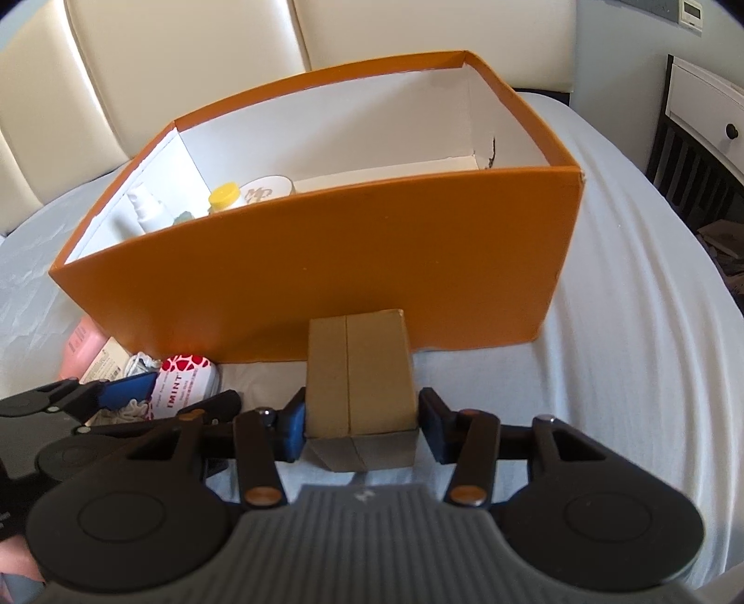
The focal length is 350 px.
(1) Would a ruler show the brown cube box located at column 360, row 424 as wider than 2.2 cm? True or false?
Solution: true
(2) The brown cube box located at column 360, row 424, length end to end? Give it in centimeters.
Solution: approx. 6.1 cm
